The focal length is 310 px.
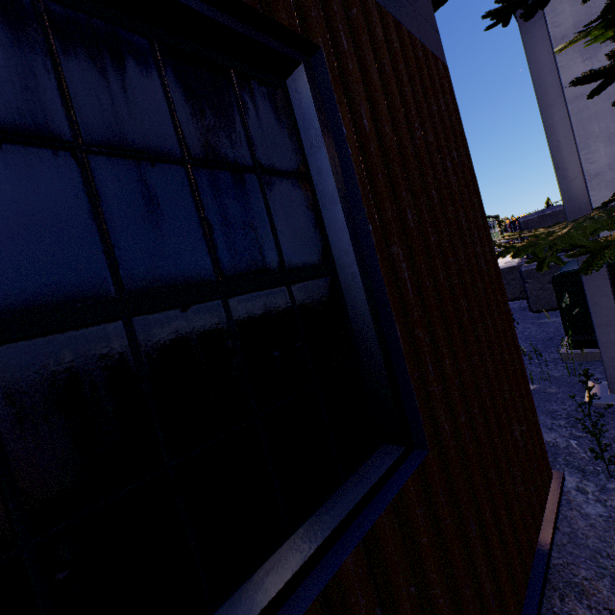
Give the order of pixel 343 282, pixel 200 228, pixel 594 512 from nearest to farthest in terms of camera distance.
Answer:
pixel 200 228 → pixel 343 282 → pixel 594 512

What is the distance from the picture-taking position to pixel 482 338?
5.54 ft

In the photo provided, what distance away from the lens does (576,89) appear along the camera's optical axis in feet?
14.4

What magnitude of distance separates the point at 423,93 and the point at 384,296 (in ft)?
4.36

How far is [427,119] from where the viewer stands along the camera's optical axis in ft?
5.47

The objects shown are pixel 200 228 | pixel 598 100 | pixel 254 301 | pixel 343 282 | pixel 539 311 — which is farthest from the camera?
pixel 539 311

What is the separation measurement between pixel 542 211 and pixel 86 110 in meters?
8.26

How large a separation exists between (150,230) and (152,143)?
23 cm

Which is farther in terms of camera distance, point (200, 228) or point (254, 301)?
point (254, 301)

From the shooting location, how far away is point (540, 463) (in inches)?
79.9

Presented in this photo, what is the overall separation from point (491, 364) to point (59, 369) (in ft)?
6.18

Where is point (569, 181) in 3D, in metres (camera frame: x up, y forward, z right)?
(1.12, 2.72, 2.32)

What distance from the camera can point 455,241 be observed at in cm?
166

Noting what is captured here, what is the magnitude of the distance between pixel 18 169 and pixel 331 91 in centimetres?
95

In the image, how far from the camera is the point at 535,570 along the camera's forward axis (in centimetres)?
160

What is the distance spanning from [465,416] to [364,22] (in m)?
1.79

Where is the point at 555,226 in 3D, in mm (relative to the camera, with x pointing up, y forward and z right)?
(772, 2922, 2360)

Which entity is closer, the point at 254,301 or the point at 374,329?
the point at 254,301

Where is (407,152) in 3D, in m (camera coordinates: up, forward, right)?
(0.72, 1.43, 0.47)

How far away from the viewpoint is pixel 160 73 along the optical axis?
808mm

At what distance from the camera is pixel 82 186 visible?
64 cm

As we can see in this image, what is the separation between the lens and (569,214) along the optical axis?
9.09 feet

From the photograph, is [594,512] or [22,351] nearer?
[22,351]
